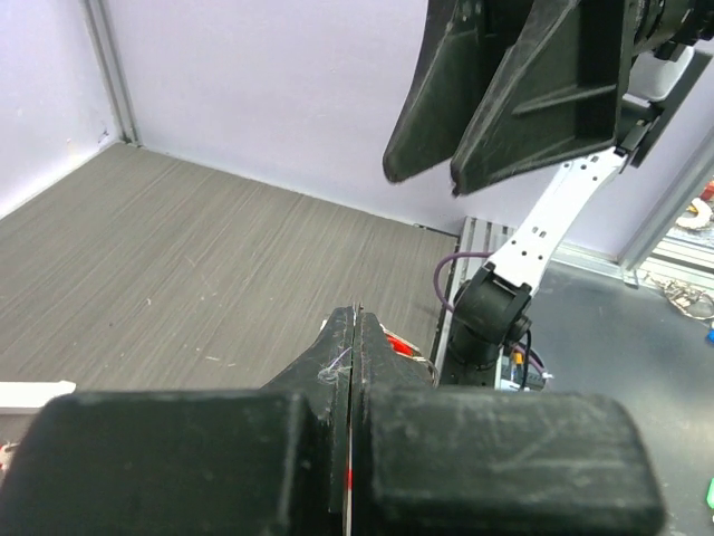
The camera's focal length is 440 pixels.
Estimate the camera's range to the point at 106,377. [inches] Answer in JSON.
=> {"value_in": 20.4}
Estimate the camera's range to the point at 674,29. [inches] Answer in JSON.
=> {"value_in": 9.3}
Estimate the camera's range to the point at 346,279. [inches] Answer in JSON.
=> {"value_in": 26.7}
Estimate the camera's range to the point at 42,322. [inches] Answer in JSON.
=> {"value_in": 22.1}
